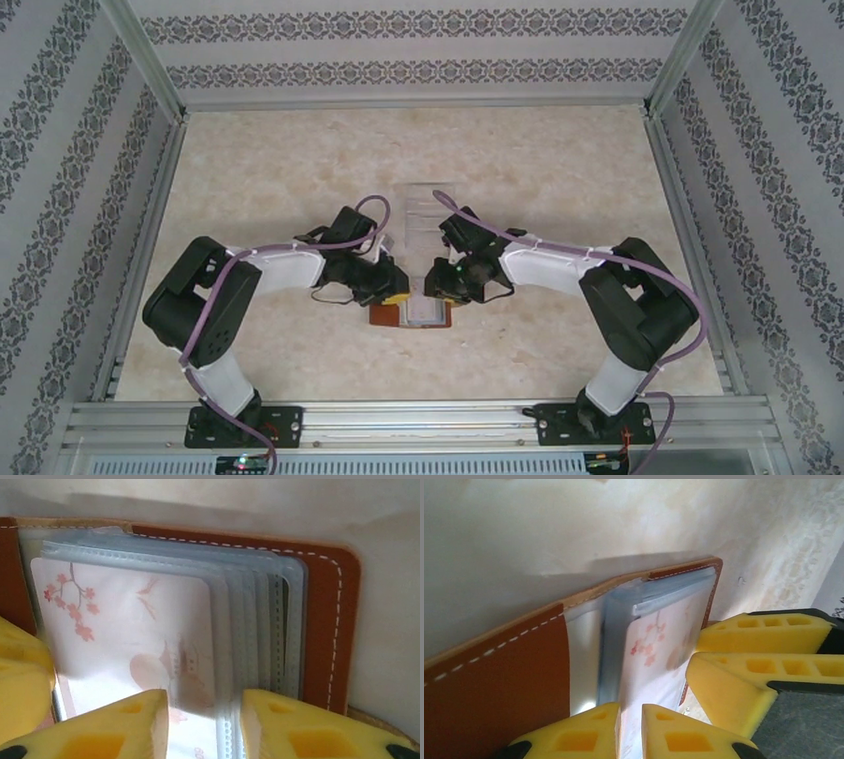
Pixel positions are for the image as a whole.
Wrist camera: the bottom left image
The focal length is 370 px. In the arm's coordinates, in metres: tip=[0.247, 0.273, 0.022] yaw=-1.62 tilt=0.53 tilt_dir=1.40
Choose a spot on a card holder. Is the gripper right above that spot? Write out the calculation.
Card holder: at (341, 620)
Spot straight below the gripper: (207, 706)
Offset right in the picture ~ 0.027 m
Offset up in the picture ~ 0.027 m
Picture right, in the arm's axes = (cos(yaw), sin(yaw)) = (cos(-1.62), sin(-1.62)) = (-0.049, -0.999)
Picture up, in the arm's axes = (-sin(yaw), cos(yaw)) = (0.999, -0.049)
Move = offset right * picture right + offset up * picture up = 0.027 * (-0.049, -0.999) + 0.027 * (0.999, -0.049) = (0.026, -0.028) m
Goal = tip + move = (0.247, 0.273) + (0.026, -0.028) = (0.273, 0.245) m
Distance to move = sqrt(0.026**2 + (-0.028)**2) = 0.038 m
Lined up (within 0.02 m)? 0.038 >= 0.02, so no
